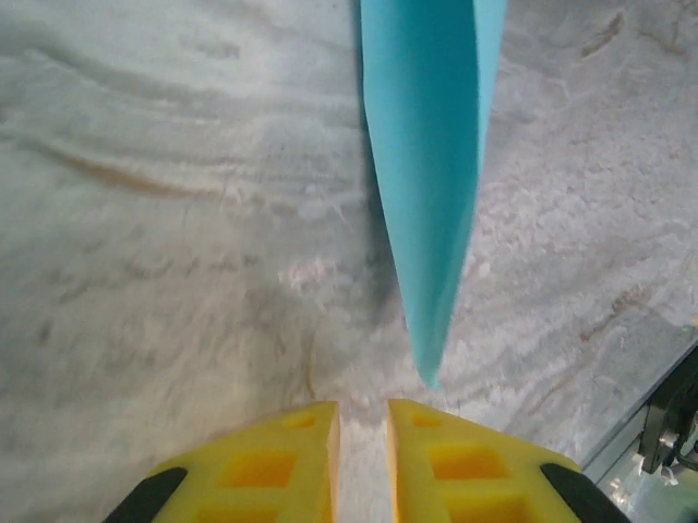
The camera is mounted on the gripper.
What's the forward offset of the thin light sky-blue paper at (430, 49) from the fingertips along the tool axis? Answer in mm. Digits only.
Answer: 12
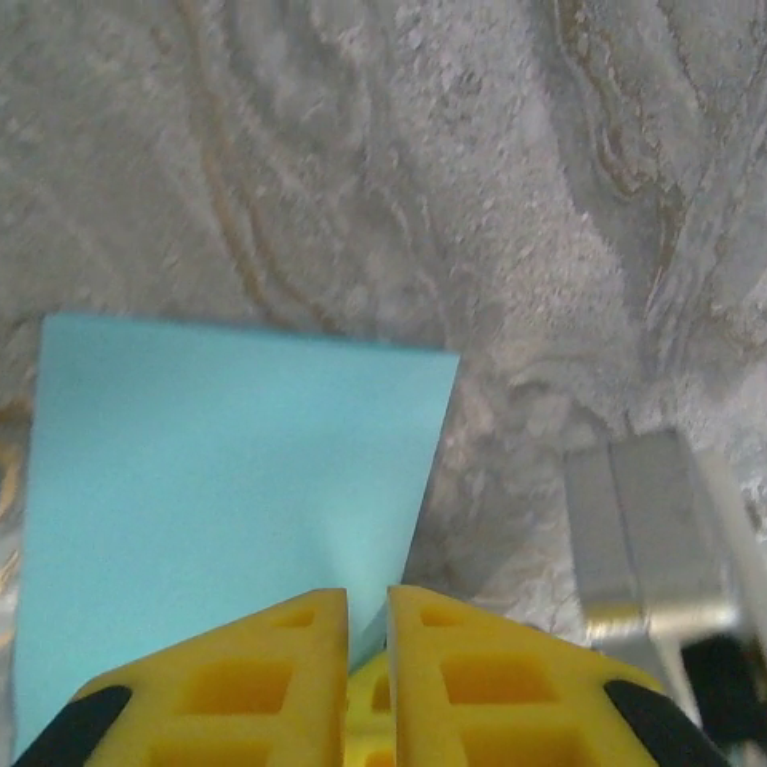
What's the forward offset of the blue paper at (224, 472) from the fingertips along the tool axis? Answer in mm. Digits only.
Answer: 44
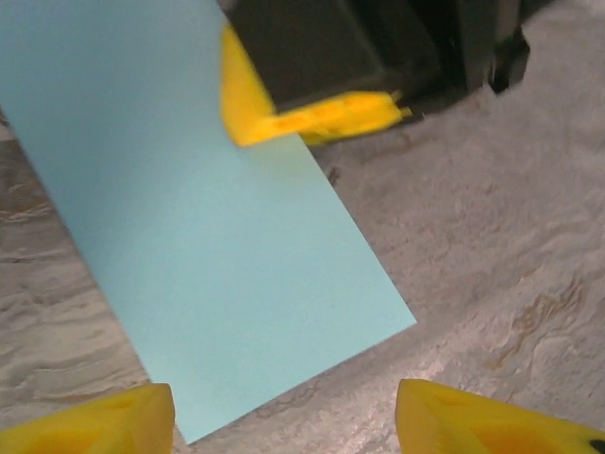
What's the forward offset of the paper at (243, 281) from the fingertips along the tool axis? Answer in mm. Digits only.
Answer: 56
